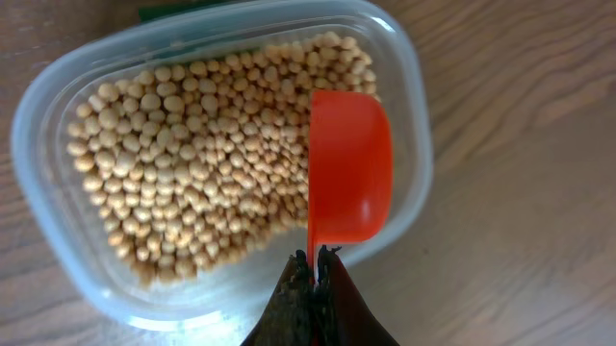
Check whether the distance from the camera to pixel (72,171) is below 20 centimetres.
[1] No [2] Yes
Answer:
[2]
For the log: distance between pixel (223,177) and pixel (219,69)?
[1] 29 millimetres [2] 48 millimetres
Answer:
[2]
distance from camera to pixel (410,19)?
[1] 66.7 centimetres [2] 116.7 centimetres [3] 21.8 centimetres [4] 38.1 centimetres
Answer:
[3]
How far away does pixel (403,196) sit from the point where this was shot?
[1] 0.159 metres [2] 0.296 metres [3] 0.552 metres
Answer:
[1]
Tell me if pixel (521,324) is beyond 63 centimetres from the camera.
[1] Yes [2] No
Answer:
[2]
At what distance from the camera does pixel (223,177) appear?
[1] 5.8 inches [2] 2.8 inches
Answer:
[1]
